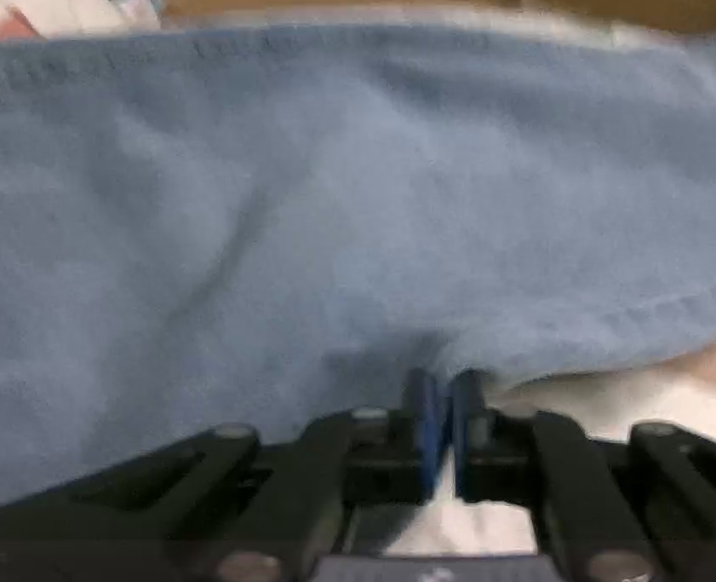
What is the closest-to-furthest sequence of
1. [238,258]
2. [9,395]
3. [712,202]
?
[9,395], [238,258], [712,202]

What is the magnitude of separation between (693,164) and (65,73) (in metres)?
0.320

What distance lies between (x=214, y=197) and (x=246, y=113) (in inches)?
1.93

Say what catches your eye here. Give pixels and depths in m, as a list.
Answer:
- jeans [289,195]: 0.248 m

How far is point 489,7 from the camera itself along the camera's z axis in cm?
49.2

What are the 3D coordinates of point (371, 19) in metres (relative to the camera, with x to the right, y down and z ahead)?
(0.005, -0.139, 0.304)

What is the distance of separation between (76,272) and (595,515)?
8.11 inches

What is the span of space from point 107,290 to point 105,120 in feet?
0.274

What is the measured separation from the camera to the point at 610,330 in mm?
229

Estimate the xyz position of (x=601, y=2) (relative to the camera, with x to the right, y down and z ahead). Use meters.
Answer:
(0.205, -0.244, 0.469)

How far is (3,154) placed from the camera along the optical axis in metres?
0.231

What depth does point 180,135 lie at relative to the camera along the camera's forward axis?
263 millimetres

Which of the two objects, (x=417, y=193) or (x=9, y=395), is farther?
(x=417, y=193)

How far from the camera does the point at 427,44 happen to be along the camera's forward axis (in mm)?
305

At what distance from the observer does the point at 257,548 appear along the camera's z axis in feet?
0.216

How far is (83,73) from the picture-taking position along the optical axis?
0.257m

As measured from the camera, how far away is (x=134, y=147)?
0.254 meters

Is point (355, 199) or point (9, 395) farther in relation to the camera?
point (355, 199)
